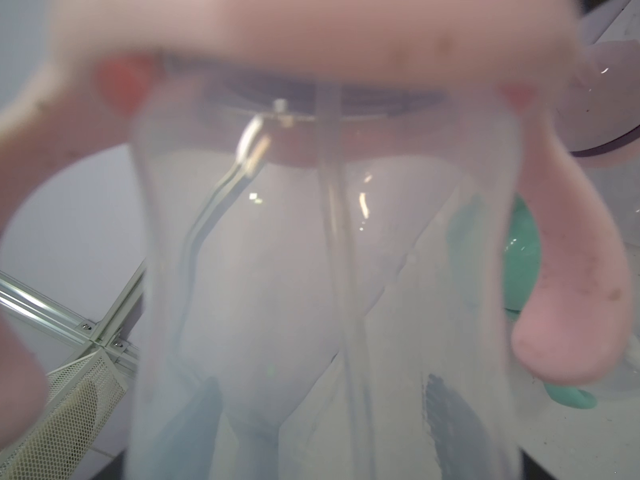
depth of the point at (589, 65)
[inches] 7.1 inches
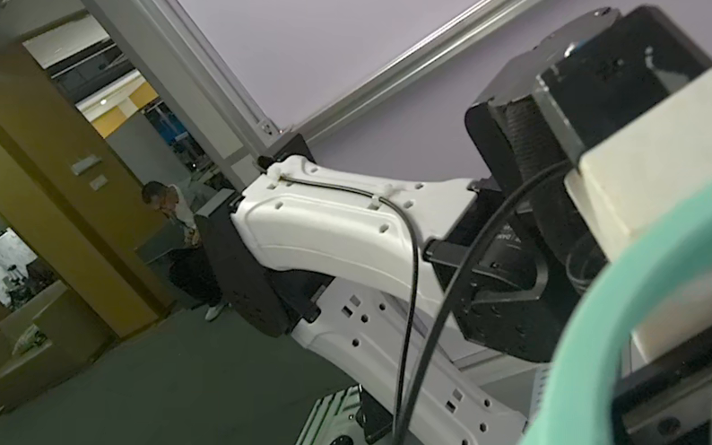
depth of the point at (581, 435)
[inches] 2.7 inches
